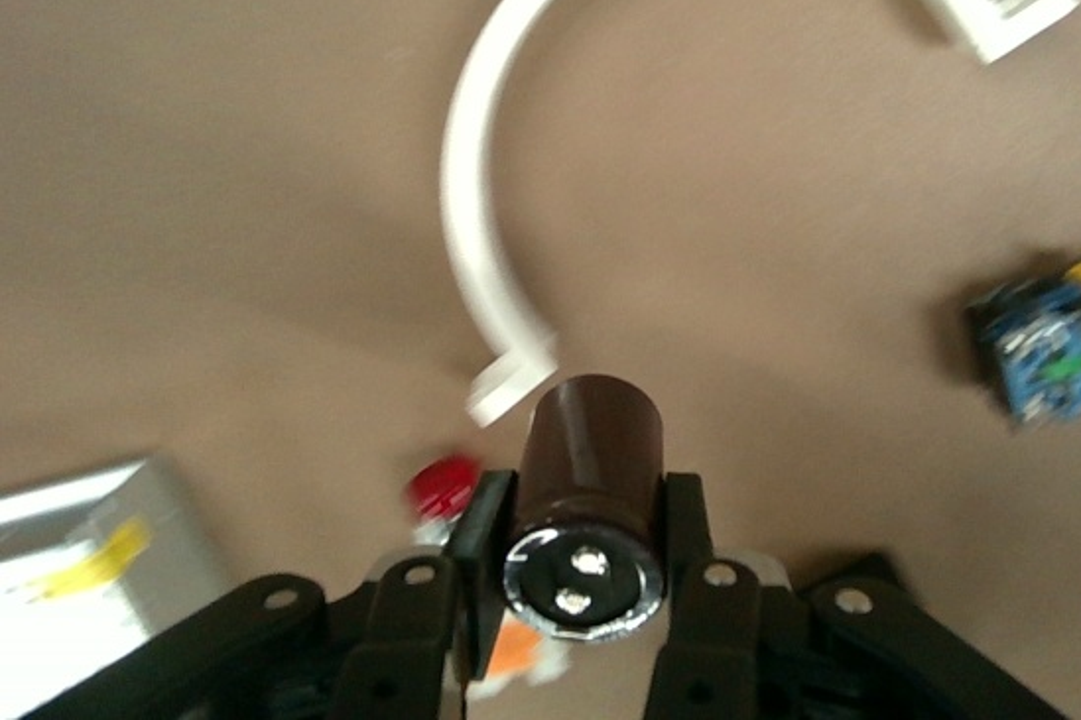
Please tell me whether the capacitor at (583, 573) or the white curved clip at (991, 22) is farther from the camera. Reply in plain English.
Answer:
Out of the capacitor at (583, 573) and the white curved clip at (991, 22), the one further from the camera is the white curved clip.
